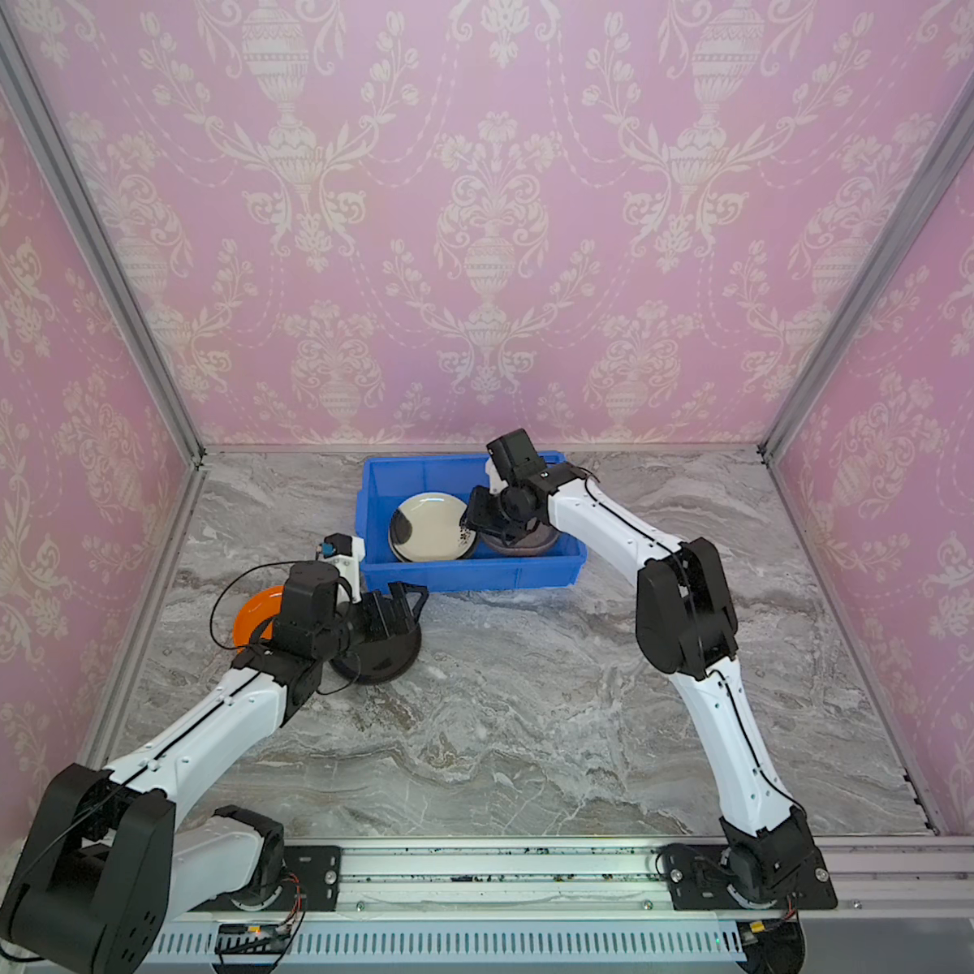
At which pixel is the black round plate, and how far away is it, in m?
(367, 664), 0.919 m
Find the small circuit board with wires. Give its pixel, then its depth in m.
(276, 937), 0.737 m
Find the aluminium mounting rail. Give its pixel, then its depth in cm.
(505, 908), 73.9 cm
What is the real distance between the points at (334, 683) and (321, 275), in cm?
64.8
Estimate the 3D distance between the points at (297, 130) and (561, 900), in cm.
105.8
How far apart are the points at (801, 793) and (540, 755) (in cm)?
35.1
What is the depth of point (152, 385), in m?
1.108
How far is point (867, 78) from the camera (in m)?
0.760
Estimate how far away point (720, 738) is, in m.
0.646
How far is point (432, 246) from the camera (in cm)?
94.8
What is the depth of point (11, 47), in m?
0.727
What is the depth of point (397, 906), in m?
0.740
